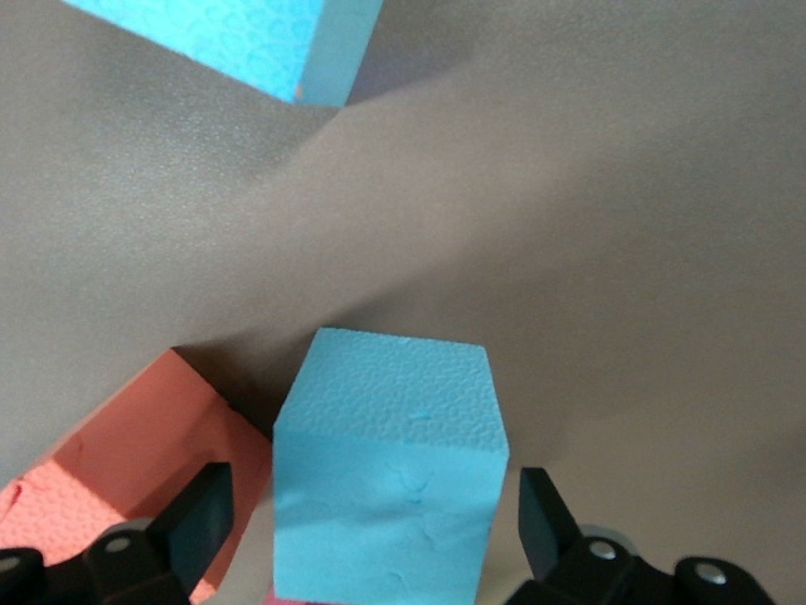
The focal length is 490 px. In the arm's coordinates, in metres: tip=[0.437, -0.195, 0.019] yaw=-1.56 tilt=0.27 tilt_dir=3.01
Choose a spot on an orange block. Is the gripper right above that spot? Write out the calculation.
Orange block: at (121, 465)
Where the gripper would land: (376, 492)
Error right in the image ≈ -0.067 m
Error up in the image ≈ 0.030 m
Image right, in the arm's axes = (cos(yaw), sin(yaw)) = (cos(-1.56), sin(-1.56)) = (0.011, -1.000)
Image up, in the arm's axes = (-sin(yaw), cos(yaw)) = (1.000, 0.011)
Move = error right * image right + error up * image up = -0.067 * (0.011, -1.000) + 0.030 * (1.000, 0.011) = (0.029, 0.067) m
Target = tip + move = (0.437, -0.195) + (0.029, 0.067) = (0.466, -0.128) m
Distance to move = sqrt(0.029^2 + 0.067^2) = 0.073 m
Lined up (within 0.02 m)? 0.073 >= 0.02, so no
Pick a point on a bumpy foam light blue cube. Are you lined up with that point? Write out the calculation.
Bumpy foam light blue cube: at (393, 450)
Where the gripper would land: (376, 492)
Error right in the image ≈ 0.009 m
Error up in the image ≈ 0.041 m
Image right, in the arm's axes = (cos(yaw), sin(yaw)) = (cos(-1.56), sin(-1.56)) = (0.011, -1.000)
Image up, in the arm's axes = (-sin(yaw), cos(yaw)) = (1.000, 0.011)
Move = error right * image right + error up * image up = 0.009 * (0.011, -1.000) + 0.041 * (1.000, 0.011) = (0.041, -0.009) m
Target = tip + move = (0.437, -0.195) + (0.041, -0.009) = (0.478, -0.204) m
Distance to move = sqrt(0.041^2 + (-0.009)^2) = 0.042 m
Lined up (within 0.02 m)? 0.042 >= 0.02, so no
